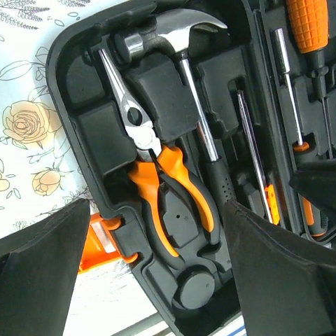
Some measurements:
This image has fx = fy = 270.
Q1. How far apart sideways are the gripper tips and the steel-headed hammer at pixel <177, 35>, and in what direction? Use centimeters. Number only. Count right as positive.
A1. 1.4

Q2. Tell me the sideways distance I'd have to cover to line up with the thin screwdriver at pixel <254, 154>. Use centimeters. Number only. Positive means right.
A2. 7.8

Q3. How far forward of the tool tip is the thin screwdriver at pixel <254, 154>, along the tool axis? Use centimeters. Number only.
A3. 6.8

